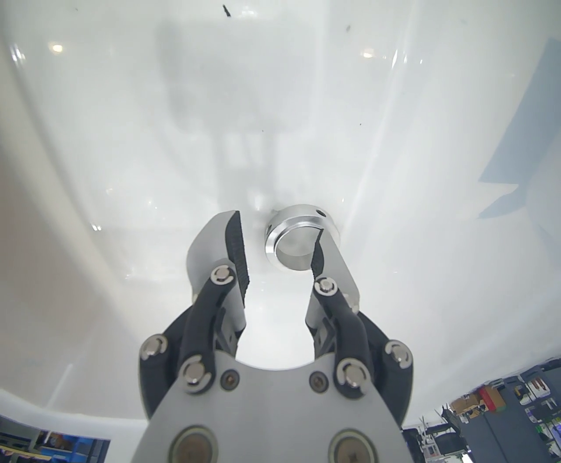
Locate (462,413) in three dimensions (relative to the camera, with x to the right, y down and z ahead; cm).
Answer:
(345.5, 325.7, 338.9)

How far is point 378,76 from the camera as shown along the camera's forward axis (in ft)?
0.289

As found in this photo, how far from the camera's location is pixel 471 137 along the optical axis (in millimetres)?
105

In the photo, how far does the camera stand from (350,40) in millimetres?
80

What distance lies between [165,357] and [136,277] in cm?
11.6

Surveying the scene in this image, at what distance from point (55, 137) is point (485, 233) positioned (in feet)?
0.934

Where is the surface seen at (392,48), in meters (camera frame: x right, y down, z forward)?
(0.049, -0.078, 0.082)

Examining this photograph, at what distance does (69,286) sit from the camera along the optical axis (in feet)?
0.482

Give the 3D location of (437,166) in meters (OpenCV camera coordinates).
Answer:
(0.093, -0.039, 0.115)

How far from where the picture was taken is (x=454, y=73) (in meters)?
0.087

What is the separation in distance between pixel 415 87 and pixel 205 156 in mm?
104

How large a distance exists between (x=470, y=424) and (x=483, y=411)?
1.470 feet

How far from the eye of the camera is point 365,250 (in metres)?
0.153

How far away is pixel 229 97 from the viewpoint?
90mm

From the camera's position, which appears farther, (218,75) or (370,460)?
(218,75)

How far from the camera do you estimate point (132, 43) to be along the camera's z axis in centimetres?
7.6

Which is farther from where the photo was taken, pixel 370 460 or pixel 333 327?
pixel 333 327

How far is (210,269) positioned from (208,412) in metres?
0.051

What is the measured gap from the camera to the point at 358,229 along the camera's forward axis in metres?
0.140

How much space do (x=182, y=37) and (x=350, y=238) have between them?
137 mm

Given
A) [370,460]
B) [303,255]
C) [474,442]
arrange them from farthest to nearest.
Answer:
[474,442], [303,255], [370,460]

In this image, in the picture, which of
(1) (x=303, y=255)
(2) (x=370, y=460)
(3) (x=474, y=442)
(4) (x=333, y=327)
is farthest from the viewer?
(3) (x=474, y=442)

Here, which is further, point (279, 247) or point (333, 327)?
point (279, 247)
